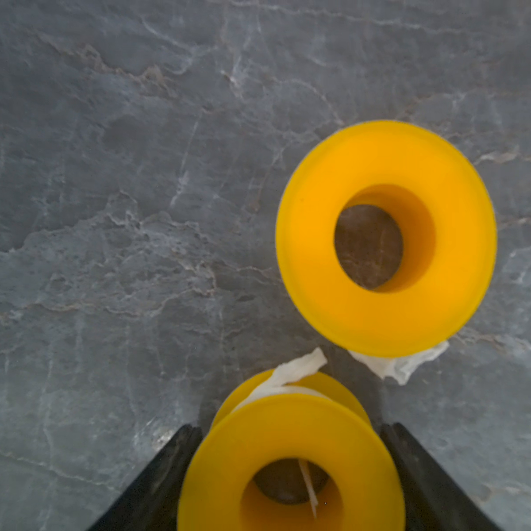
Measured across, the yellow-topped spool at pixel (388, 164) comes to 0.06 m.
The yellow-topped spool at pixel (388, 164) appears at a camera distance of 0.08 m.
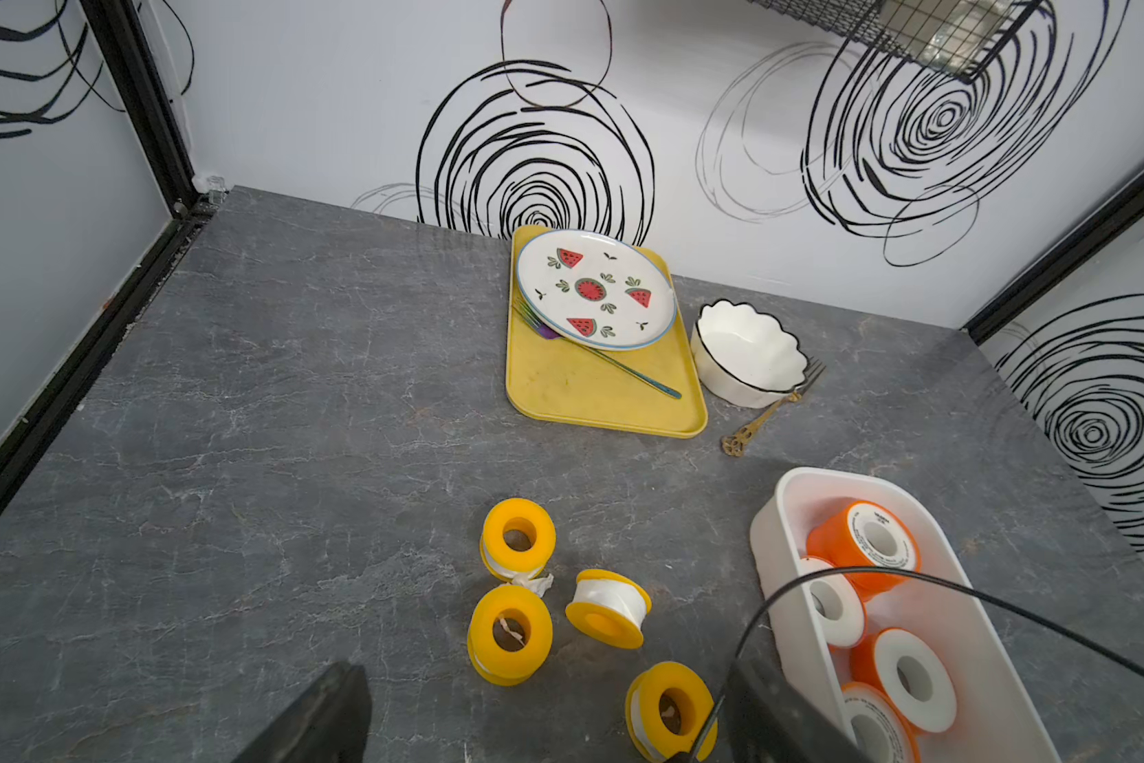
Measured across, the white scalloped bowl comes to 0.14 m.
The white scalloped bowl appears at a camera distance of 0.58 m.
